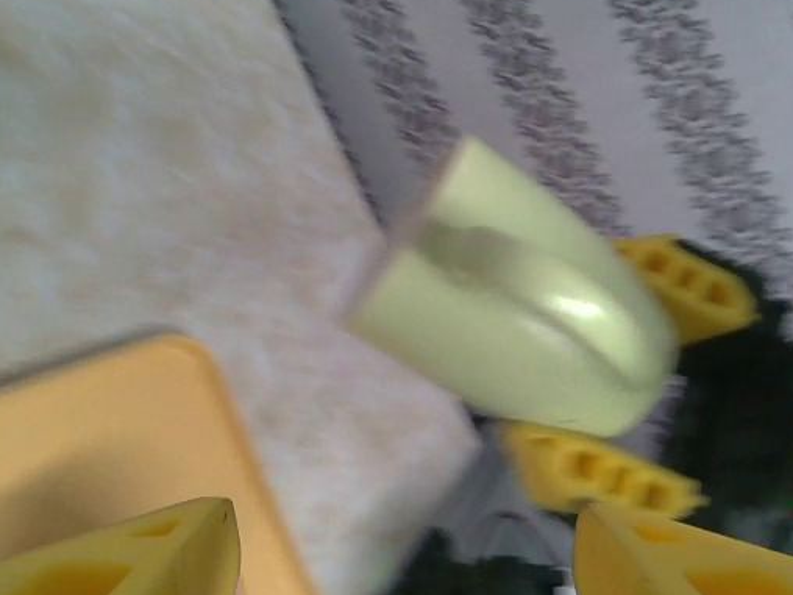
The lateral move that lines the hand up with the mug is 25 millimeters to the right.
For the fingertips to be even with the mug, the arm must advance 92 millimeters.
